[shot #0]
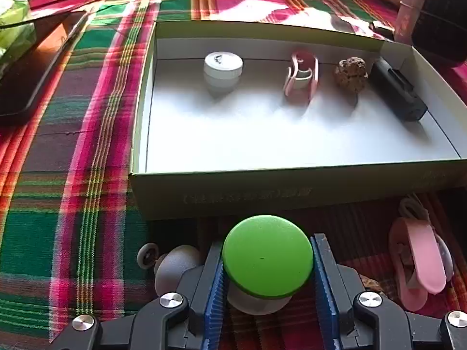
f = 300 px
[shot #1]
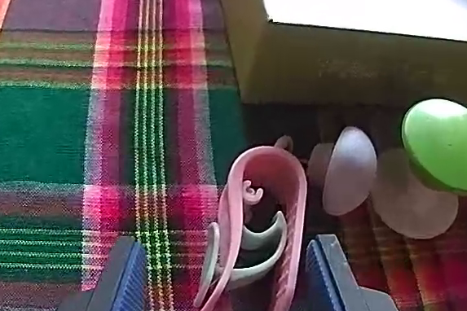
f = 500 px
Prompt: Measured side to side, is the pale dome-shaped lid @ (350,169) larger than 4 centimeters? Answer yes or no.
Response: no

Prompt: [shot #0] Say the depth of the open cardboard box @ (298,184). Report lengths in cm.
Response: Approximately 13.5 centimeters.

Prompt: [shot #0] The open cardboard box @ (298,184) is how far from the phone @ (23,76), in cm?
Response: Around 22.8 centimeters, point to point.

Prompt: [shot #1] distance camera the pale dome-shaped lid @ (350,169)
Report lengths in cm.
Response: It's about 13.5 centimeters away.

